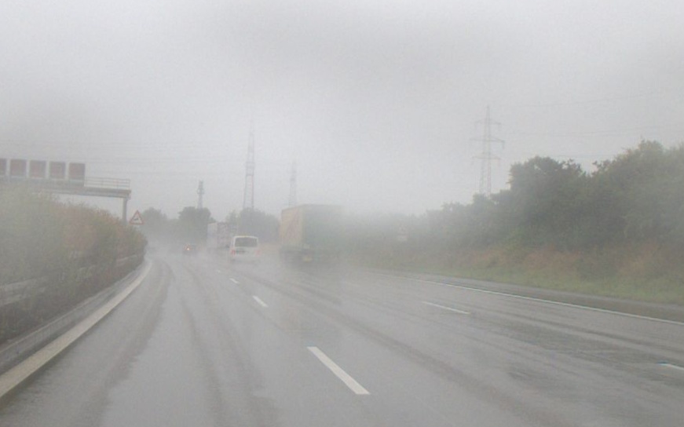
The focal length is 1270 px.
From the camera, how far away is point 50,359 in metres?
16.2

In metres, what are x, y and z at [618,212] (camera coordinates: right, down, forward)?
(12.31, -0.02, 58.05)

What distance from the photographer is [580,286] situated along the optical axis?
47.7 m

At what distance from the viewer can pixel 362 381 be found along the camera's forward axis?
14080 mm

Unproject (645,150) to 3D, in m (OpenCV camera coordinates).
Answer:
(13.03, -2.57, 56.02)

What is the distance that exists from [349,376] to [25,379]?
3.69 m

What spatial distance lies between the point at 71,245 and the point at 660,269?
28.6 metres

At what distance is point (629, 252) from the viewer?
52870mm

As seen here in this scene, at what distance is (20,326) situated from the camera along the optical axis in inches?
752

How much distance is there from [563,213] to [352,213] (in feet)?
57.7

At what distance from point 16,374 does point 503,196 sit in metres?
65.5

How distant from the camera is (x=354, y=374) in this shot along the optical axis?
48.5 feet

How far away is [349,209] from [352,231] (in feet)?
4.35

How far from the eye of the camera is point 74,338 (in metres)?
19.3

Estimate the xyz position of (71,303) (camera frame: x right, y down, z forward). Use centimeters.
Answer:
(-540, 171, 2493)

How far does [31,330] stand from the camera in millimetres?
18525

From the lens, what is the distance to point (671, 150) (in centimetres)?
5614

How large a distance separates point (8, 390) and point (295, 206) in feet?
218
